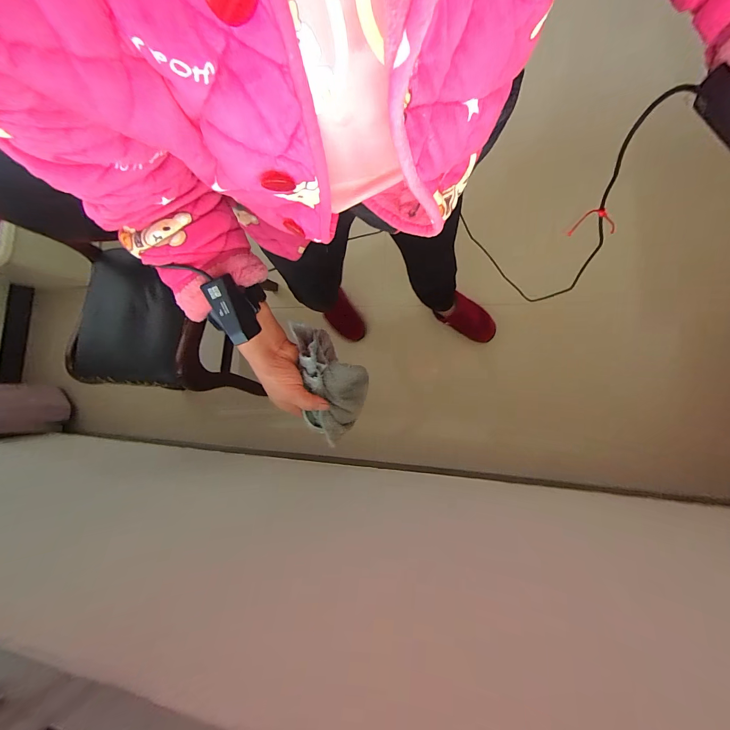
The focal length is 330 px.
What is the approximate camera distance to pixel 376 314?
178.0cm

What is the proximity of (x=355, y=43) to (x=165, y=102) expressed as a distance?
115 millimetres

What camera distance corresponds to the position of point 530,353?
1.763 m

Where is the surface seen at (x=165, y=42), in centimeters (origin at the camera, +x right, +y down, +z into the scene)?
(-9.4, -15.2, 15.3)

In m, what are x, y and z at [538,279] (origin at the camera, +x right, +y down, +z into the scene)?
(0.423, -0.210, 0.796)

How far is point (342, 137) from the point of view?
243 millimetres

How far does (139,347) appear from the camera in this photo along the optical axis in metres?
1.025

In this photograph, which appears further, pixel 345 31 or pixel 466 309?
pixel 466 309

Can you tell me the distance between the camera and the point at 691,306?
1408mm

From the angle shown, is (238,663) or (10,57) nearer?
(10,57)

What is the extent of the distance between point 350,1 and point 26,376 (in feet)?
9.352

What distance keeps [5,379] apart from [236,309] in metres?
2.636

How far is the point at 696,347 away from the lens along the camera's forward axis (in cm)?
139.3

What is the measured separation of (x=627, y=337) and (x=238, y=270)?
5.893ft

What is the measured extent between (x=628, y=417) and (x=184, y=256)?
73.05 inches

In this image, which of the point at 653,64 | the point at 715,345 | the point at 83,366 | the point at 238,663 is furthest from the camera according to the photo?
the point at 715,345

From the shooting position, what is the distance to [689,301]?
1.423 metres

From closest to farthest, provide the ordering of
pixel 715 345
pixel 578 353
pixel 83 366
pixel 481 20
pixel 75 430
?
pixel 481 20
pixel 83 366
pixel 715 345
pixel 578 353
pixel 75 430

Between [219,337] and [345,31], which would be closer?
[345,31]

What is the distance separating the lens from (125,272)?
117.1cm

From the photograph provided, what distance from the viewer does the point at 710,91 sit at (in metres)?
0.257

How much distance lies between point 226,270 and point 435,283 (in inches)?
33.46

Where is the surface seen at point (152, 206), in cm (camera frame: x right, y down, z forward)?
(-20.2, -15.0, 30.9)
